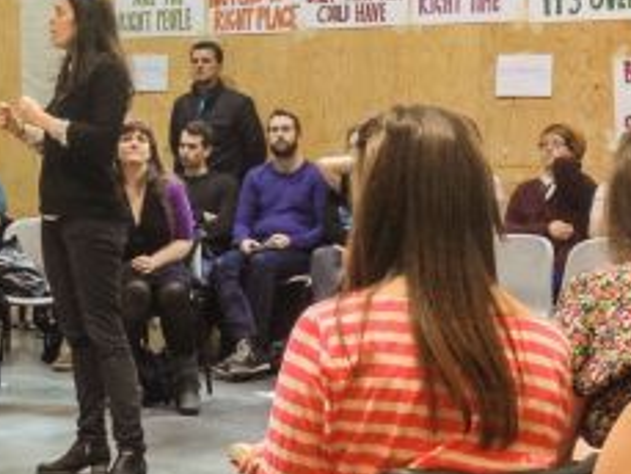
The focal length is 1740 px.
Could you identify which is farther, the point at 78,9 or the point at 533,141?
the point at 533,141

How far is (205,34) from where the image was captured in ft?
32.5

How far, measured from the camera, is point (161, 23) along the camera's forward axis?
10041mm

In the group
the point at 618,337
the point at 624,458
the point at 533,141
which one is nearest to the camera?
the point at 624,458

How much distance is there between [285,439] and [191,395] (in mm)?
4972

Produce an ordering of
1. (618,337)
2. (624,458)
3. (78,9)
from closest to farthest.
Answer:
(624,458) < (618,337) < (78,9)

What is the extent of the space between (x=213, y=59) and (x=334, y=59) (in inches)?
27.0

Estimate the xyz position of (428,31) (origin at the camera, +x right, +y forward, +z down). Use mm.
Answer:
(575, 9248, -1065)

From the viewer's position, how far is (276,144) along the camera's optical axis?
28.9 ft

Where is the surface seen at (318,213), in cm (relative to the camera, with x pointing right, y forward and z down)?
(1, 856, -11)

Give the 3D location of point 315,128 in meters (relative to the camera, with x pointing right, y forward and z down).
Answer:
(-0.01, 9.52, -0.59)

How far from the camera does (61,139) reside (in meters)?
5.10

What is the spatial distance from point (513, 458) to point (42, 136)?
3016mm

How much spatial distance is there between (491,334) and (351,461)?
254 mm

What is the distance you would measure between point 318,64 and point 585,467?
293 inches

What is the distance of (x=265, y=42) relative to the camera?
969cm

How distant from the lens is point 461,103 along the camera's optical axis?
9.20m

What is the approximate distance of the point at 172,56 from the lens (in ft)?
32.8

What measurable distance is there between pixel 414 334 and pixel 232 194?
6499mm

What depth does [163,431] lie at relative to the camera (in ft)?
21.8

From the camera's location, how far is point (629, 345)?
2.60 meters

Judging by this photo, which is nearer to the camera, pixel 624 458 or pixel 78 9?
pixel 624 458
